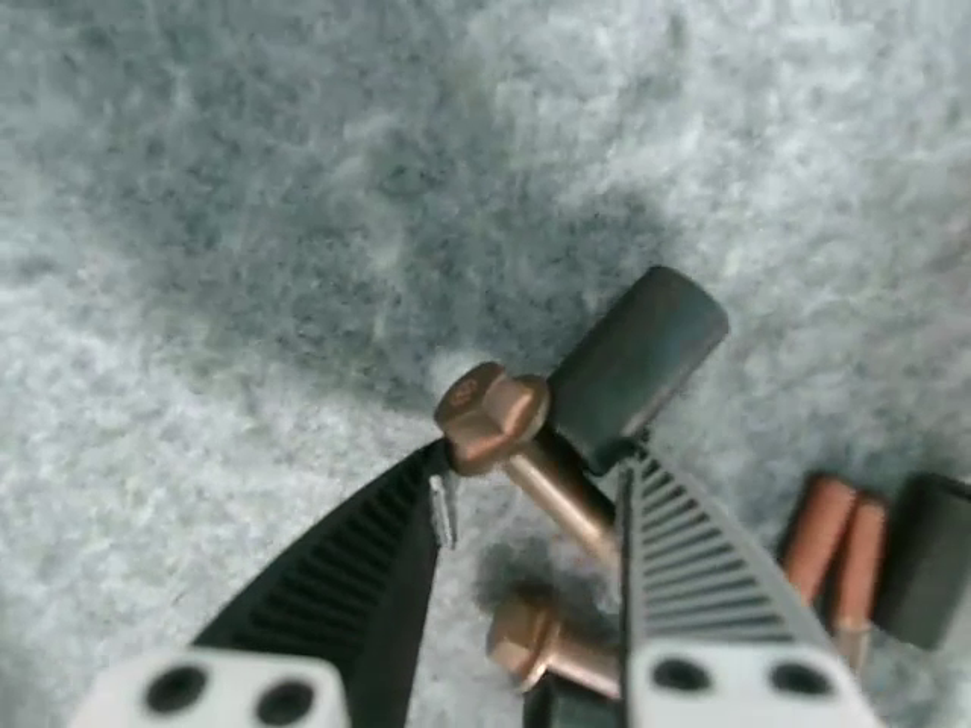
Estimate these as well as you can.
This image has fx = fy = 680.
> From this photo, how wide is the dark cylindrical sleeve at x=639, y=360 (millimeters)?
18 mm.
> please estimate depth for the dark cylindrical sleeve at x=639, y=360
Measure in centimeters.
11.5 cm.
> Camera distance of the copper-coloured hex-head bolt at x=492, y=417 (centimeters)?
10.1 cm.
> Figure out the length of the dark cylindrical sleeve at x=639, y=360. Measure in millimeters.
34 mm.
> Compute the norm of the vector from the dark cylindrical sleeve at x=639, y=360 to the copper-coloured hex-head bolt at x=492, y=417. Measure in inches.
1.2 in.
